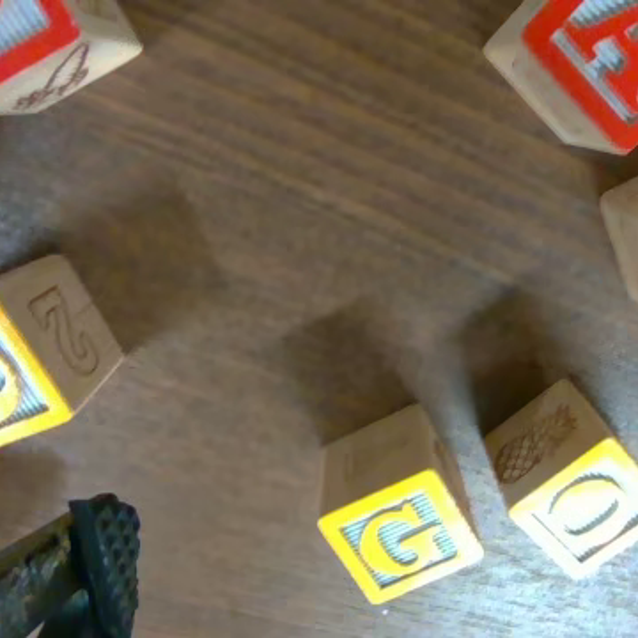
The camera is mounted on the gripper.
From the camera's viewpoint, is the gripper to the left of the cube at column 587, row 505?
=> Yes.
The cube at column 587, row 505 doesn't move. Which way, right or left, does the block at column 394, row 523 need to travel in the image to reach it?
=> Right.
